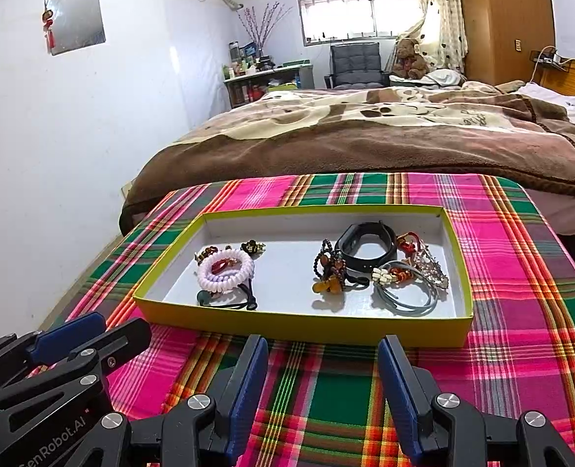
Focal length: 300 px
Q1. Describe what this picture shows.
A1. A robot gripper faces a shallow tray of hair ties and small accessories on a plaid cloth, with a bed, a chair and a window in the room behind.

Q2. Which is at less depth: the spot at pixel <211, 95> or the spot at pixel <501, 118>? Reply in plain English.
A2. Looks like the spot at pixel <501, 118>.

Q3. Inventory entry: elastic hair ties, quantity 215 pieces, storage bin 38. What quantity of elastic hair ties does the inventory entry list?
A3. The entry lists 215 pieces.

Q4. Where along the depth axis is the shallow yellow-green tray at <302, 328>, counting from the camera in centimetres? Reply in plain English.
A4. Somewhere near 20.0 centimeters.

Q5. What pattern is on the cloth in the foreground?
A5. The cloth has a colorful plaid pattern with pink, green, red and yellow.

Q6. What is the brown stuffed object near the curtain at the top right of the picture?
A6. It is a teddy bear.

